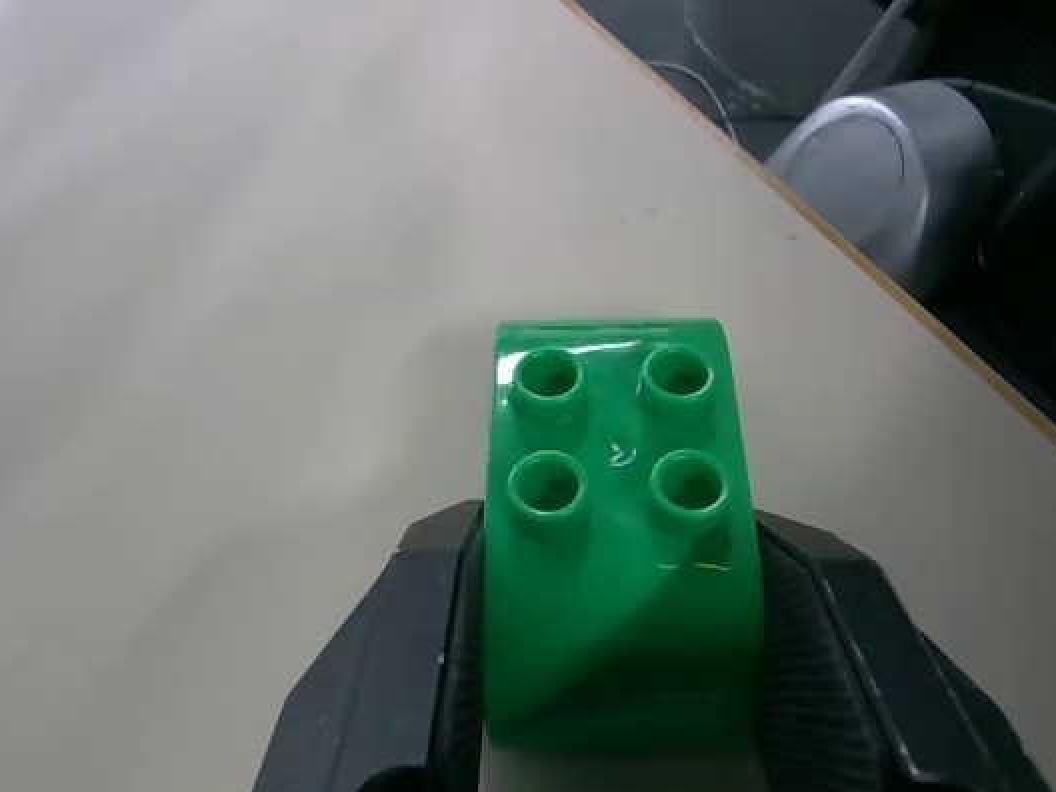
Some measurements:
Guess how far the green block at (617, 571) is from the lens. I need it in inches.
That's 3.3 in.
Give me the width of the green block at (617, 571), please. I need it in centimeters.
Somewhere near 2.9 cm.
